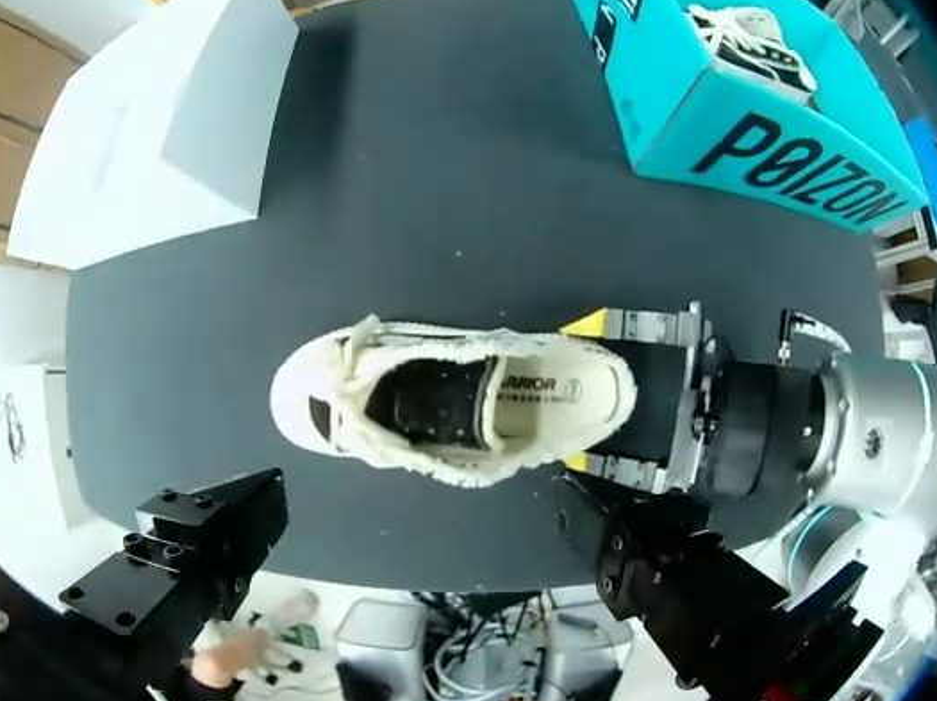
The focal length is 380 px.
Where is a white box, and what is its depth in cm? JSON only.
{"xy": [152, 147], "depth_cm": 19.0}
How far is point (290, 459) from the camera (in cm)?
31.2
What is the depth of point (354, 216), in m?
0.313
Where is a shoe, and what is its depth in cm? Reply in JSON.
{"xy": [466, 407], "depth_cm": 21.6}
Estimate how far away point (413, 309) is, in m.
0.300
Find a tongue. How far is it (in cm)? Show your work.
Position in the image: (431, 402)
Opposite edges: (373, 393), (487, 404)
Span in pixels = √((487 − 373)² + (404 − 393)²) = 115 px
Actual span ≈ 7.2 cm
Distance from the camera = focal length × actual span / span in pixels = 380 × 7.2 / 115 = 23.8 cm
